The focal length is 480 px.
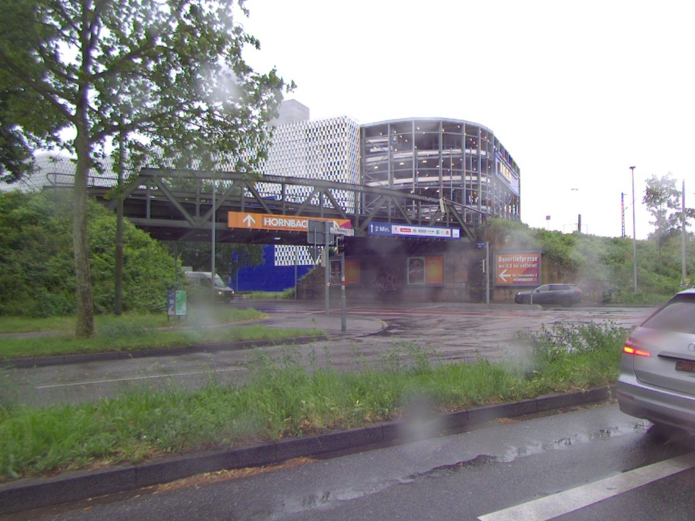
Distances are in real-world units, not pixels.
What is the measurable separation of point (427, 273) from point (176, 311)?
28.4 m

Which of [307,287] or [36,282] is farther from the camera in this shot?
[307,287]

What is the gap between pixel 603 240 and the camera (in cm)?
4671

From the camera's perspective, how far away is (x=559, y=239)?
139 feet

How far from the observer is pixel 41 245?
23734mm

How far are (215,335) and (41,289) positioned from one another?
1222 centimetres

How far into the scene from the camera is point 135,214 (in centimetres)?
3075

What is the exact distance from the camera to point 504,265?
40.0 metres

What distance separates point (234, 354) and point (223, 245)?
160ft

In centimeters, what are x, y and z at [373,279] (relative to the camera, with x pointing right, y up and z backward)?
(256, -181, -4612)

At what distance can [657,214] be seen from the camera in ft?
147

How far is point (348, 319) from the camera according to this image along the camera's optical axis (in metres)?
19.2

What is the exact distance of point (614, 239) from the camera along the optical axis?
4800 cm

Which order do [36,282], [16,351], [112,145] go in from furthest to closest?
[36,282]
[112,145]
[16,351]

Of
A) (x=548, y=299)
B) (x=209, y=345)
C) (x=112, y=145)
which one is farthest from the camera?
(x=548, y=299)

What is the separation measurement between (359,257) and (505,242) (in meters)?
13.9

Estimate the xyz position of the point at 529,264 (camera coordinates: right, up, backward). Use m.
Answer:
(15.13, -0.34, -39.02)

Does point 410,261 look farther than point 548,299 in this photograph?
Yes

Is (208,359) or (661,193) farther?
(661,193)

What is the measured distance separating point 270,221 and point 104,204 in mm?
9976

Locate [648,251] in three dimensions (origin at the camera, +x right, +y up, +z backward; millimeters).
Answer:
(30816, 917, -47405)

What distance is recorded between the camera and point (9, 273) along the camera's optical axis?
21381 mm

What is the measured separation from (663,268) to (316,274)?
109 ft
